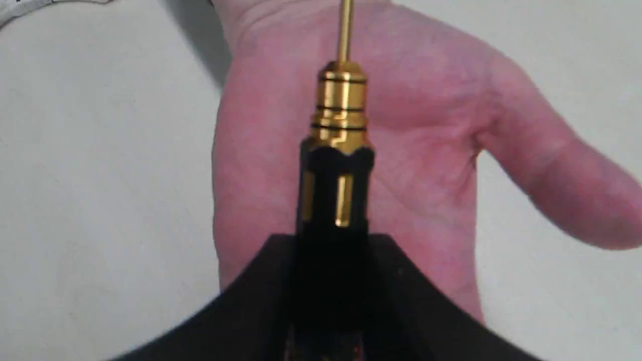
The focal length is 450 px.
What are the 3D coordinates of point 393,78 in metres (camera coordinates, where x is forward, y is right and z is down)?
(0.135, 0.022, -0.027)

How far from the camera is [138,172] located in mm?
290

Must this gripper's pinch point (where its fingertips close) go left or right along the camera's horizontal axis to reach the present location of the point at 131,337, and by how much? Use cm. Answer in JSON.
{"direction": "left", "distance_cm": 10.8}

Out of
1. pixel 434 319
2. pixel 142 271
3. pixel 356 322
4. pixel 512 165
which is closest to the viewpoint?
pixel 434 319

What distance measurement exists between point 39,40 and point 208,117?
0.483 ft

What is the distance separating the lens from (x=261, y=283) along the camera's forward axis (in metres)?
0.09

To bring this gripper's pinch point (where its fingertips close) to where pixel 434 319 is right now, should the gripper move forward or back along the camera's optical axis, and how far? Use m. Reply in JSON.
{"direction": "back", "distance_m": 0.045}

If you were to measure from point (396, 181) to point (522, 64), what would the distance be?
8.56 inches

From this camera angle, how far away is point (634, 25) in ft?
1.05

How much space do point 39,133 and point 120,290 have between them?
12.5 cm

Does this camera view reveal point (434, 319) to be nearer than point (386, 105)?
Yes

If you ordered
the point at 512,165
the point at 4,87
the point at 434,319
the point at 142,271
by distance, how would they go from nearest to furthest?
the point at 434,319 < the point at 512,165 < the point at 142,271 < the point at 4,87

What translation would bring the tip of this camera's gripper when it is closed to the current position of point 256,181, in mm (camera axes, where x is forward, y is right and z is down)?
(21, -23, -23)

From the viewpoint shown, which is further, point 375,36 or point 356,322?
point 375,36

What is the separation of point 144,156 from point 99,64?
0.08 m

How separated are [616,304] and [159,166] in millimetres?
283

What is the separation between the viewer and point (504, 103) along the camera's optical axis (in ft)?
0.43

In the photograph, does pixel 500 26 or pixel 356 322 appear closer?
pixel 356 322

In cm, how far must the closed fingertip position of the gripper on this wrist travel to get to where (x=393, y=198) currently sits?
3.5

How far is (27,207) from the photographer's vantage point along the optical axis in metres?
0.28

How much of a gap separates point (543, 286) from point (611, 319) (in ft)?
0.13

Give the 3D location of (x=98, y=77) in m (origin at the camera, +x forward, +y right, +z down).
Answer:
(0.318, -0.157, -0.065)

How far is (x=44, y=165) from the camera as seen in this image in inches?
11.56

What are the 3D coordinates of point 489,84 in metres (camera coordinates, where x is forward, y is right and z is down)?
(0.133, 0.050, -0.025)

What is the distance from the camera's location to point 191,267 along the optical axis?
0.27 m

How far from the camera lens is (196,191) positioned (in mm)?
284

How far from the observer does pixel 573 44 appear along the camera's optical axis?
1.034 ft
